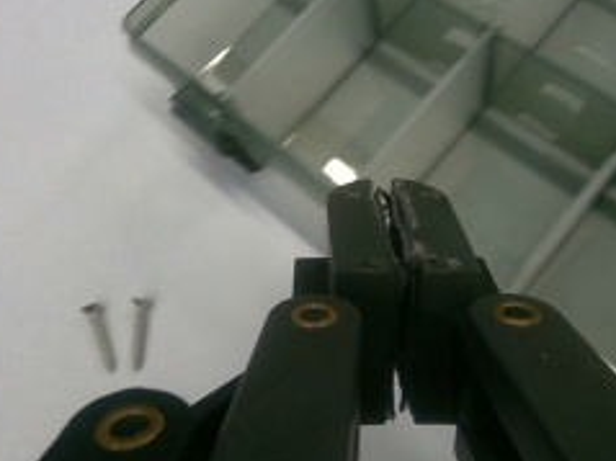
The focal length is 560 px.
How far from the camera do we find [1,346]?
0.669 feet

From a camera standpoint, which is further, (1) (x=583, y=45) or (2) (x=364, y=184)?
(1) (x=583, y=45)

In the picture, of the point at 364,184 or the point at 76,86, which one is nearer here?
the point at 364,184

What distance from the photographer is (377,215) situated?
0.317ft

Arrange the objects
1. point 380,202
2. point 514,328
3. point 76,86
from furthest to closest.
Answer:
point 76,86 → point 380,202 → point 514,328

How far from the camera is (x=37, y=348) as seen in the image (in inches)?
7.90

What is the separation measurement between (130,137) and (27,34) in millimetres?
79

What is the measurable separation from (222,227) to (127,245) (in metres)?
0.036

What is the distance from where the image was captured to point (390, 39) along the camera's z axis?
201mm

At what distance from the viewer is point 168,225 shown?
0.204m

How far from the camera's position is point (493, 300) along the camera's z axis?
3.01 inches

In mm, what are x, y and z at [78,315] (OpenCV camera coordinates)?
(-80, 30, 201)

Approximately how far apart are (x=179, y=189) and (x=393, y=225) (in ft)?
0.418

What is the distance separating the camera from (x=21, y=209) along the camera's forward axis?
221 mm

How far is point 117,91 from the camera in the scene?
0.753 feet

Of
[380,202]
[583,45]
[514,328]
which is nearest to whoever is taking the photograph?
[514,328]

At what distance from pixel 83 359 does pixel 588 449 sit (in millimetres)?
179

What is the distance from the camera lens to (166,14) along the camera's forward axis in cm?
19.2

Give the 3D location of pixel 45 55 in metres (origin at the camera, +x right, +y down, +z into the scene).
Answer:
(-0.111, -0.074, 0.245)

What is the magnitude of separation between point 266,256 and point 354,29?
0.083 meters

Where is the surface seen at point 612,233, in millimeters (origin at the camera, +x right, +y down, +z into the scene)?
(94, 1, 168)

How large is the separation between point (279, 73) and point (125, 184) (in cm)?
7.7
